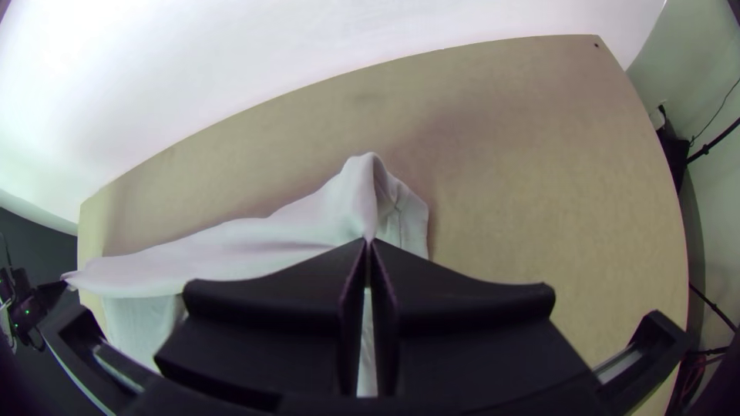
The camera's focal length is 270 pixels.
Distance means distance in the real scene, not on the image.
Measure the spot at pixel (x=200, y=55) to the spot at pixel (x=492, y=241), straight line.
32.9 centimeters
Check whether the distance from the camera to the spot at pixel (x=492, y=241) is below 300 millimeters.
Yep
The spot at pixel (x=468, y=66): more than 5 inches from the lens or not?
Yep
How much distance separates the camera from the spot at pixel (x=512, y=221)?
17.8 centimeters
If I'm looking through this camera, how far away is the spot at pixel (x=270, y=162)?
24.8 centimeters
